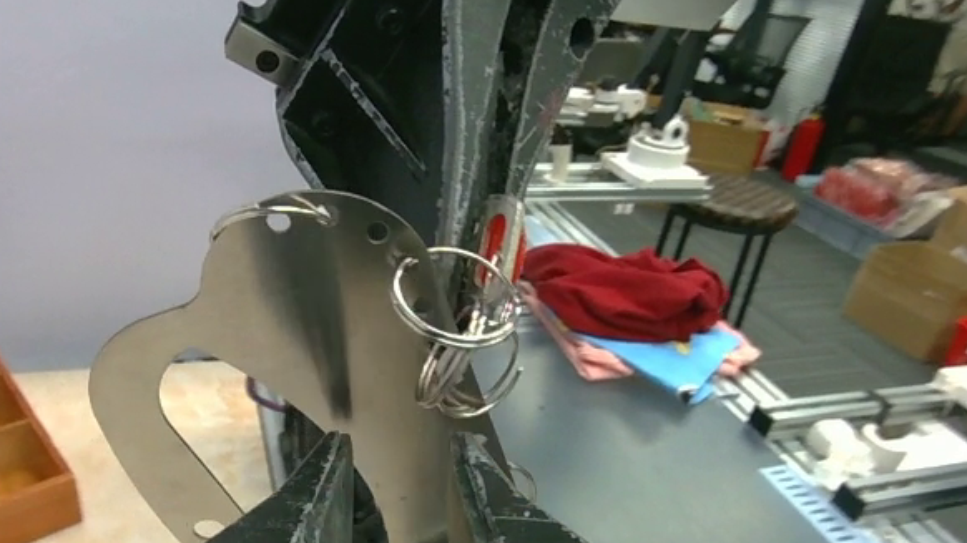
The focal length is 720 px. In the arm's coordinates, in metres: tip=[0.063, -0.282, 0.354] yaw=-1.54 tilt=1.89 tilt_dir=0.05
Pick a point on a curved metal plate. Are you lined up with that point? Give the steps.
Curved metal plate: at (291, 316)
Spot straight below the gripper: (398, 457)
Offset right in the picture ~ -0.023 m
Offset up in the picture ~ 0.008 m
Picture right, in the arm's axes = (cos(yaw), sin(yaw)) = (cos(-1.54), sin(-1.54)) = (0.031, -1.000)
Picture up, in the arm's axes = (-sin(yaw), cos(yaw)) = (1.000, 0.031)
Move = offset right * picture right + offset up * picture up = -0.023 * (0.031, -1.000) + 0.008 * (1.000, 0.031) = (0.007, 0.023) m
New position = tip + move = (0.063, -0.282) + (0.007, 0.023) = (0.070, -0.259) m
Length of the move = sqrt(0.007**2 + 0.023**2) = 0.024 m
Lined up (within 0.02 m)? 0.024 >= 0.02, so no
